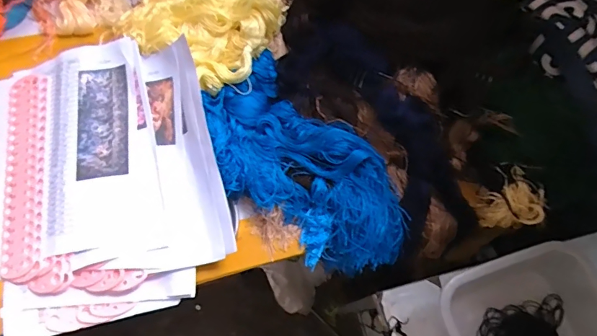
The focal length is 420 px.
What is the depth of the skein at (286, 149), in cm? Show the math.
Opposite edges: (204, 91), (391, 263)
Actual size: about 33.4 cm
Apparent size = sqrt((391 - 204)^2 + (263 - 91)^2) = 254 px
Distance = focal length * actual size / apparent size = 420 * 33.4 / 254 = 55.2 cm
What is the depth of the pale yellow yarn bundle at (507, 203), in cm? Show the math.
Opposite edges: (473, 206), (547, 206)
Actual size: about 9.8 cm
Apparent size = 547 - 473 = 74 px
Distance = focal length * actual size / apparent size = 420 * 9.8 / 74 = 55.6 cm
